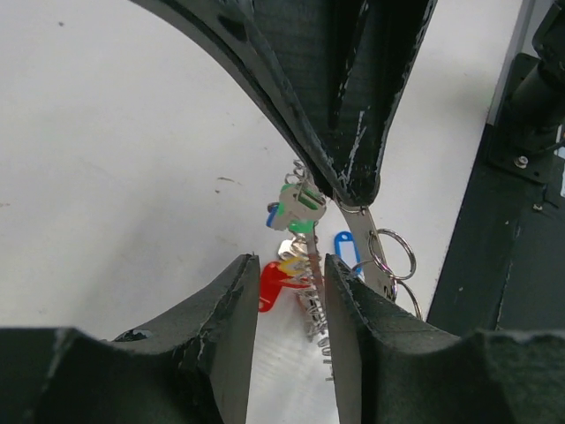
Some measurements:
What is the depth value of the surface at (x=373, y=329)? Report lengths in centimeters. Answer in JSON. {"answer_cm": 7.6}
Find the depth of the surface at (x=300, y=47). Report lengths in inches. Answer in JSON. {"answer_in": 4.6}
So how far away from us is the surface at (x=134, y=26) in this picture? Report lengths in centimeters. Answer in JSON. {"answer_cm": 49.1}
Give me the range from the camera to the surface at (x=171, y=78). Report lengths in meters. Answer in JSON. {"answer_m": 0.456}
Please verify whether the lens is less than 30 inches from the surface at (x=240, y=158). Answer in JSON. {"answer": true}
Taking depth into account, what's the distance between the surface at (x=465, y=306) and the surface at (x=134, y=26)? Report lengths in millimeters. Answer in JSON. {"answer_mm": 502}
